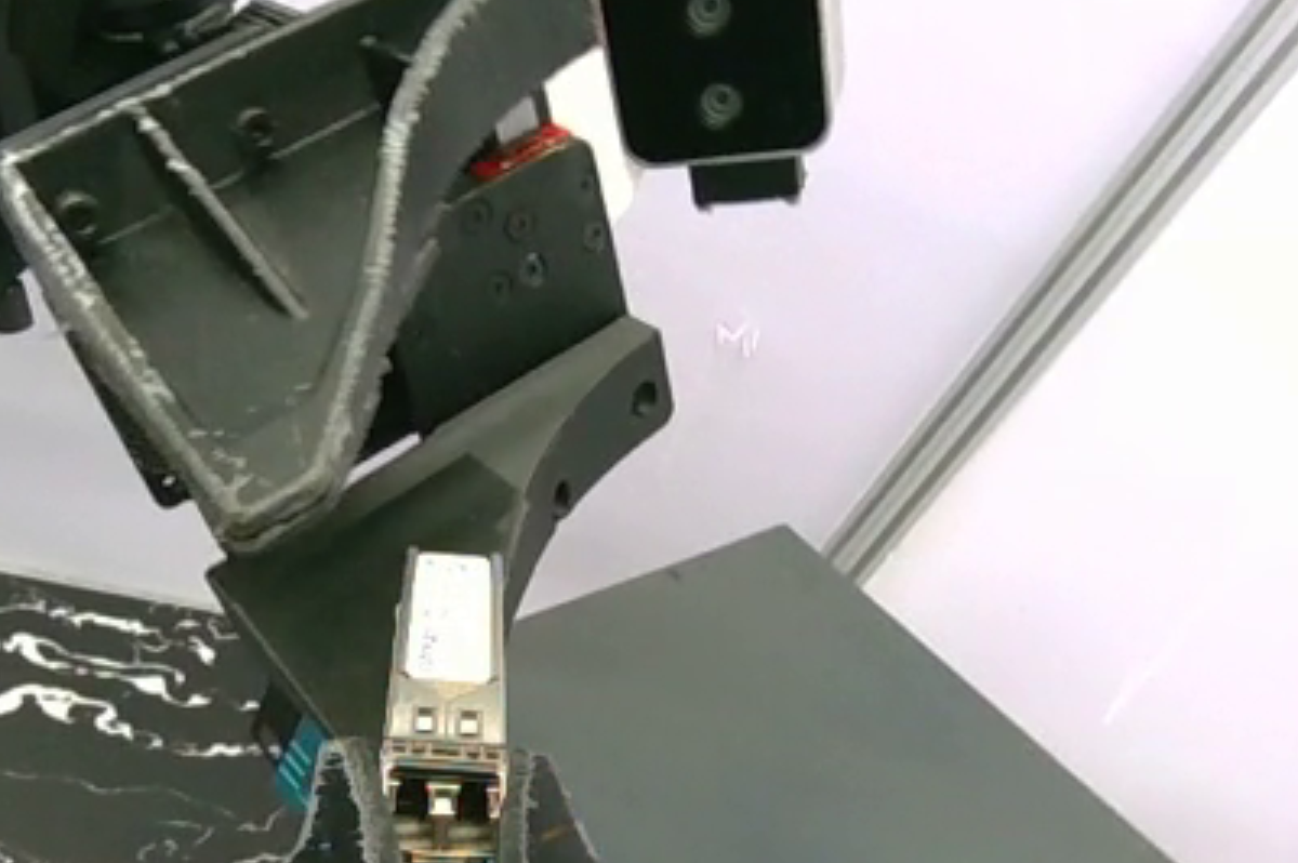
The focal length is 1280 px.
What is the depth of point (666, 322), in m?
0.80
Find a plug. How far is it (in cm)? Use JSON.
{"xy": [449, 676], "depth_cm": 15.1}
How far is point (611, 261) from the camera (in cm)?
25.0
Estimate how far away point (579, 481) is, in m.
0.24
